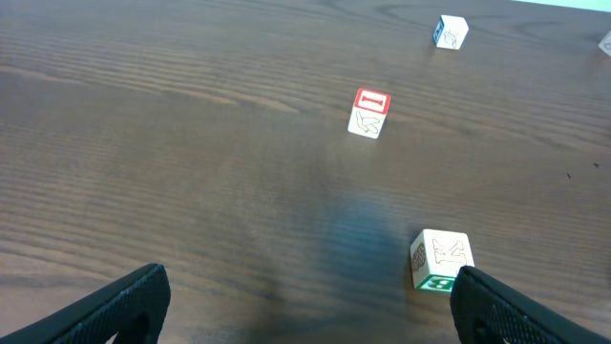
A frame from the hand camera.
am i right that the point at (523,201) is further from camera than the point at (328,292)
Yep.

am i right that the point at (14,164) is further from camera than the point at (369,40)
Nope.

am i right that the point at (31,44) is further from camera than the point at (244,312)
Yep.

